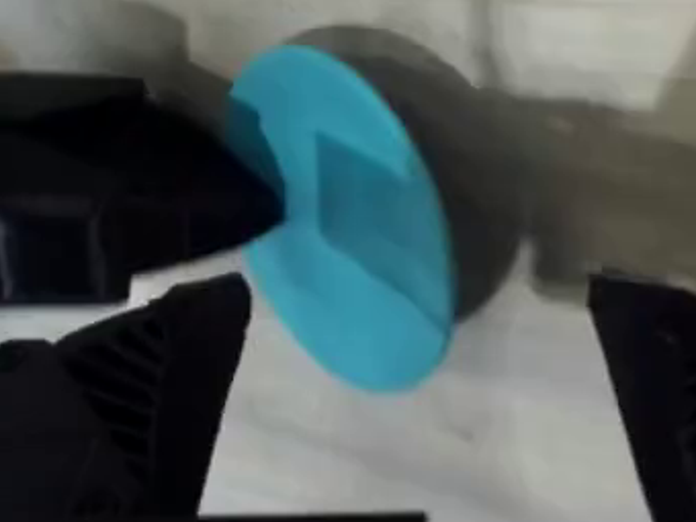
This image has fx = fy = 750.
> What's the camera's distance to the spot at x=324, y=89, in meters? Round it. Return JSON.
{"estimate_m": 0.22}
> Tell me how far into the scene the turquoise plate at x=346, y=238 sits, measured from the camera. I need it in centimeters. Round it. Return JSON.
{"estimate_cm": 25}
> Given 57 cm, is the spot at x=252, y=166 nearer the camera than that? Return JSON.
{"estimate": true}
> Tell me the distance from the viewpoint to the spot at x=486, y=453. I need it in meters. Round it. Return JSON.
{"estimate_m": 0.29}
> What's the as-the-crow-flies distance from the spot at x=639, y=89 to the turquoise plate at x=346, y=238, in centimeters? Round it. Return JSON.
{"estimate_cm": 10}
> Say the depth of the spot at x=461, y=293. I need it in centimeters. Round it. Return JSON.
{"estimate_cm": 26}
